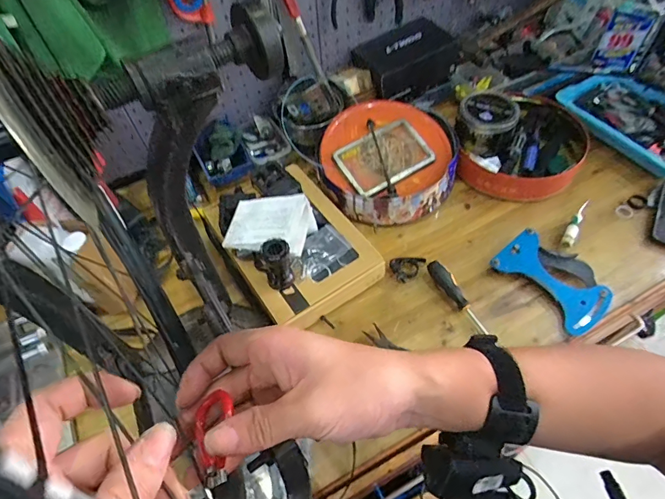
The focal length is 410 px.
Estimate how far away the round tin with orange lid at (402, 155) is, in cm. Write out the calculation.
Endpoints: (319, 159), (458, 159)
Physical size ~ 29.0 cm
Size in the image = 458 - 319 = 139 px
Distance = focal length * physical size / size in the image = 410 * 29.0 / 139 = 85.5 cm
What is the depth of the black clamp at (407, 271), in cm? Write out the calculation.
Endpoints: (388, 263), (425, 263)
Physical size ~ 6.9 cm
Size in the image = 425 - 388 = 37 px
Distance = focal length * physical size / size in the image = 410 * 6.9 / 37 = 76.5 cm
